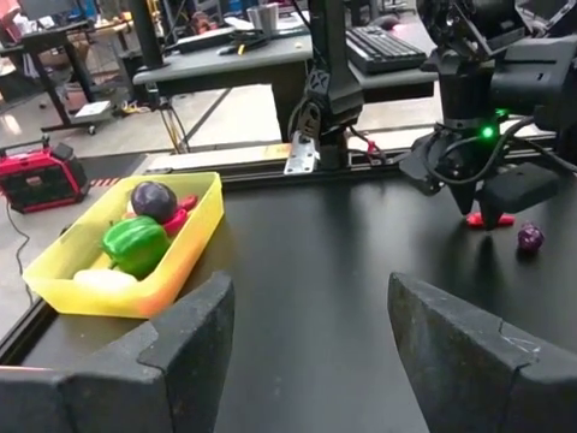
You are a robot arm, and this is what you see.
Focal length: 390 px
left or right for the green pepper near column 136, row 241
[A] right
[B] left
[B]
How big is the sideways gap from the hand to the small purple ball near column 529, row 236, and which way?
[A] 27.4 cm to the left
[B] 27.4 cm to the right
[B]
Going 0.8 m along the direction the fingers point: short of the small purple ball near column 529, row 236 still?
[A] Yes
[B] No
[B]
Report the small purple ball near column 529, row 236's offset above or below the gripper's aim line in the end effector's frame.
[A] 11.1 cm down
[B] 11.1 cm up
[A]
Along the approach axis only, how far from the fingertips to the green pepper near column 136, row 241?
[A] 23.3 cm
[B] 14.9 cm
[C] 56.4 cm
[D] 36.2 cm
[D]
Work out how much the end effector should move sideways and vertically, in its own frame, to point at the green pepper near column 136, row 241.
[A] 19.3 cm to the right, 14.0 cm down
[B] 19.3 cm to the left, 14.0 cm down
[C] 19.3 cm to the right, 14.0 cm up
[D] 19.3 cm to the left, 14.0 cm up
[B]
